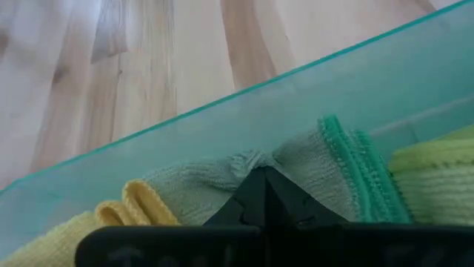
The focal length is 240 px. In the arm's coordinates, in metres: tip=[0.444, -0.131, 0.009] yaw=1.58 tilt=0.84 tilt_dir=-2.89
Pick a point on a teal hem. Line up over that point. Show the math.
Teal hem: pixel (350, 165)
Spot straight below the gripper: (267, 186)
Gap right in the image ≈ 0.039 m
Gap up in the image ≈ 0.003 m
Image right, in the arm's axes = (cos(yaw), sin(yaw)) = (cos(1.58), sin(1.58)) = (-0.009, 1.000)
Image up, in the arm's axes = (-sin(yaw), cos(yaw)) = (-1.000, -0.009)
Move = gap right · image right + gap up · image up = 0.039 · (-0.009, 1.000) + 0.003 · (-1.000, -0.009) = (-0.003, 0.039) m
Goal = tip + move = (0.444, -0.131) + (-0.003, 0.039) = (0.441, -0.092) m
Length of the move = √((-0.003)² + 0.039²) = 0.039 m
Lined up to begin with (within 0.02 m)? 0.039 ≥ 0.02, so no
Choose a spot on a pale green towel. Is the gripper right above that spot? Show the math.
Pale green towel: pixel (249, 159)
Spot straight below the gripper: (267, 186)
Gap right in the image ≈ -0.005 m
Gap up in the image ≈ 0.008 m
Image right, in the arm's axes = (cos(yaw), sin(yaw)) = (cos(1.58), sin(1.58)) = (-0.009, 1.000)
Image up, in the arm's axes = (-sin(yaw), cos(yaw)) = (-1.000, -0.009)
Move = gap right · image right + gap up · image up = -0.005 · (-0.009, 1.000) + 0.008 · (-1.000, -0.009) = (-0.008, -0.005) m
Goal = tip + move = (0.444, -0.131) + (-0.008, -0.005) = (0.436, -0.136) m
Length of the move = √((-0.008)² + (-0.005)²) = 0.009 m
Lined up (within 0.02 m)? 0.009 < 0.02, so yes
